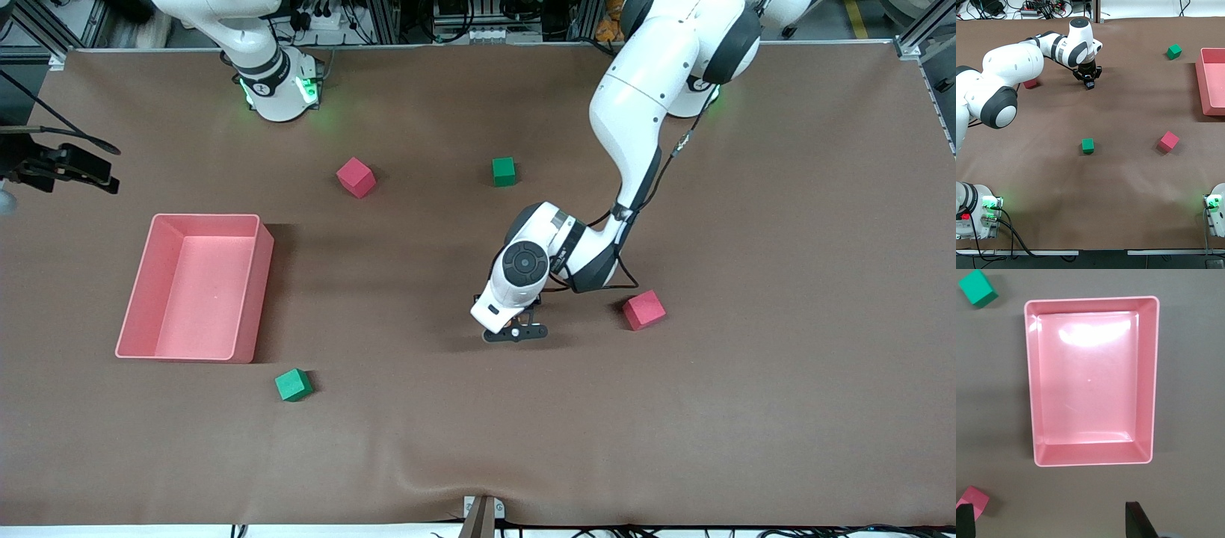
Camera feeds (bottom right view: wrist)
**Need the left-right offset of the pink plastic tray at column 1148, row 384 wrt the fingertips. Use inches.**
right 7.0 in

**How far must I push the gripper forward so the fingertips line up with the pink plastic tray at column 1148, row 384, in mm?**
360 mm

